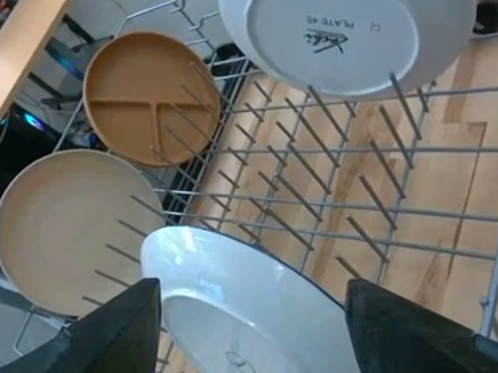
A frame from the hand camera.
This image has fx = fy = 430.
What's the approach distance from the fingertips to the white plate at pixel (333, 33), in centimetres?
26.3 centimetres more.
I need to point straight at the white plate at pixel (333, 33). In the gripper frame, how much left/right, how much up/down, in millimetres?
Move 80 millimetres right and 80 millimetres up.
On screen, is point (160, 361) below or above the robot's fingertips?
Point (160, 361) appears below the robot's fingertips in the image.
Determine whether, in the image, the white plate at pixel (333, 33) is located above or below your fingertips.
The white plate at pixel (333, 33) appears above the fingertips in the image.
